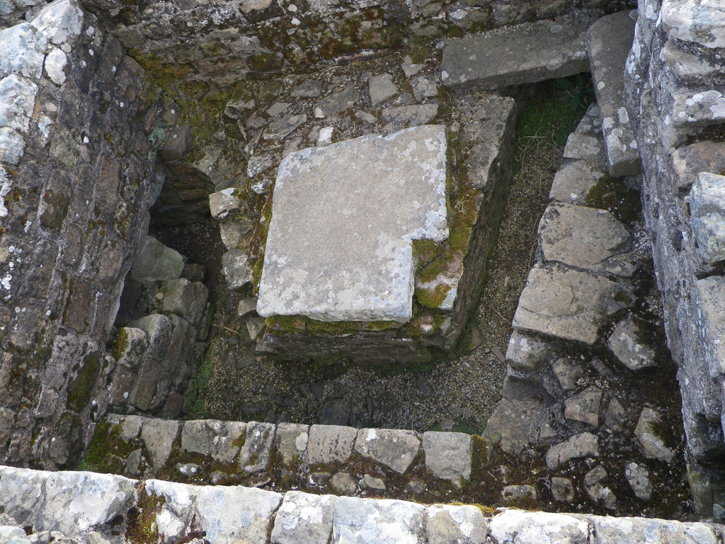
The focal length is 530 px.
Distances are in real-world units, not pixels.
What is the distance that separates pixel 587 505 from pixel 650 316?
930 millimetres

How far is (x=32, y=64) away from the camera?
9.44 ft

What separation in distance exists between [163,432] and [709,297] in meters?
2.66

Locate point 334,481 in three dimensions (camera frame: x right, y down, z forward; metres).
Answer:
(-0.13, 1.00, 2.54)

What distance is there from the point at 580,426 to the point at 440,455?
2.18ft

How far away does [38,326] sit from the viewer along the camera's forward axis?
8.96ft

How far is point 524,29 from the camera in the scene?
3287mm

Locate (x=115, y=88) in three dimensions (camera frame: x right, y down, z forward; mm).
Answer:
(-1611, -1200, 3471)

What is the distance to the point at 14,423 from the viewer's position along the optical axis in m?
2.58

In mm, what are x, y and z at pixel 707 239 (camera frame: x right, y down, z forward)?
(1151, -107, 1772)

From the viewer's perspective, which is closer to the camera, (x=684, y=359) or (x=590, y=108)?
(x=684, y=359)

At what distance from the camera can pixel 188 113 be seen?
13.1ft

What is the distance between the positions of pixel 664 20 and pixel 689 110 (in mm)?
357

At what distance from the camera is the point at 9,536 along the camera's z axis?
1703 millimetres

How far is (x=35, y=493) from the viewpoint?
201cm

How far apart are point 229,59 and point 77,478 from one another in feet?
9.47

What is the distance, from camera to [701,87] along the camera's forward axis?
6.54 ft

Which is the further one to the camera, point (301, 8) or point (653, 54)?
point (301, 8)

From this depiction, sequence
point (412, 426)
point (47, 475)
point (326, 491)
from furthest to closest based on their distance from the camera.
point (412, 426) → point (326, 491) → point (47, 475)

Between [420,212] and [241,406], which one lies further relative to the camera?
[241,406]

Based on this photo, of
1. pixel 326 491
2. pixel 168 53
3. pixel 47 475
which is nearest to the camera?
pixel 47 475

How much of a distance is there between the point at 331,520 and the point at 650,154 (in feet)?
6.87

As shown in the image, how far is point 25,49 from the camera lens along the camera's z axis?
287 cm
